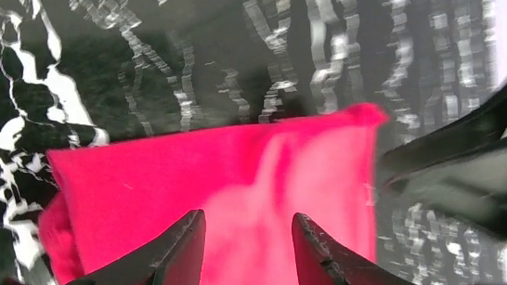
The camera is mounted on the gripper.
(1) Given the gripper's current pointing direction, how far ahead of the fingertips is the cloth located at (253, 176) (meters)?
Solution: 0.052
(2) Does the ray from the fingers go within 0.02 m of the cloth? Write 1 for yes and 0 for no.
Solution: 0
